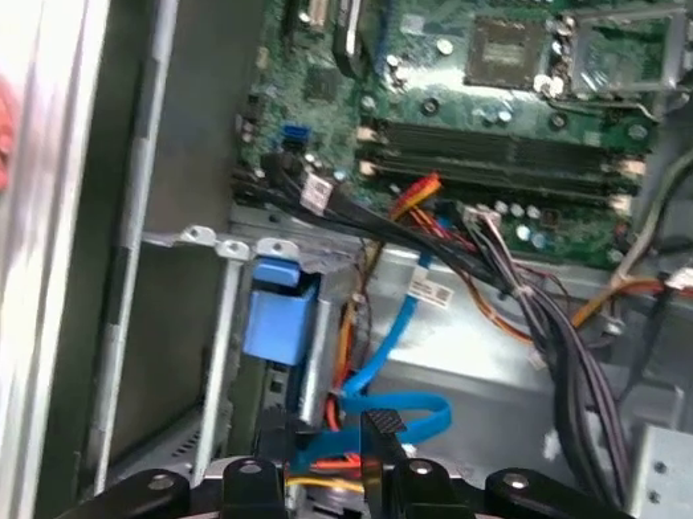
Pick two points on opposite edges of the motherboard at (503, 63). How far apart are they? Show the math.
Actual size ≈ 24.9 cm
Opposite edges: (265, 21), (685, 96)
Apparent size = √((685 - 265)² + (96 - 21)²) = 427 px
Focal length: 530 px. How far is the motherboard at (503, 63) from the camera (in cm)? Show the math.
Distance = focal length · actual size / apparent size = 530 · 24.9 / 427 = 30.9 cm
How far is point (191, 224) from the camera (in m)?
0.284
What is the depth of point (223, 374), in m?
0.216
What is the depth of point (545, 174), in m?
0.302
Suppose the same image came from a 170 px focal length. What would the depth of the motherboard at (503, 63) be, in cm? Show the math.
Distance = focal length · actual size / apparent size = 170 · 24.9 / 427 = 9.9 cm
